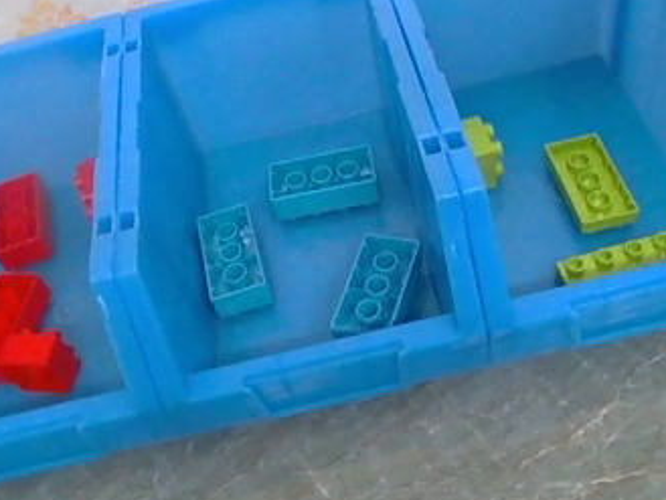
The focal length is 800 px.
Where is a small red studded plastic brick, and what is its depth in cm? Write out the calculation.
Position in the image: (41, 361)
Edges: (39, 332), (39, 391)
Size in pixels = 391 - 332 = 59 px
True size: about 3.3 cm
Distance = focal length * true size / size in pixels = 800 * 3.3 / 59 = 44.7 cm
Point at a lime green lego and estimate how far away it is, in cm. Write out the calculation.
Position in the image: (590, 179)
Edges: (565, 195), (617, 171)
Size in pixels = sqrt((617 - 565)^2 + (195 - 171)^2) = 57 px
True size: about 3.3 cm
Distance = focal length * true size / size in pixels = 800 * 3.3 / 57 = 46.3 cm
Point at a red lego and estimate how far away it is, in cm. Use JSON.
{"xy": [23, 213], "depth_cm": 50.6}
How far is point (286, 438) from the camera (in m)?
0.41
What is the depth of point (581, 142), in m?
0.47
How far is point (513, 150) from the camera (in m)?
0.49
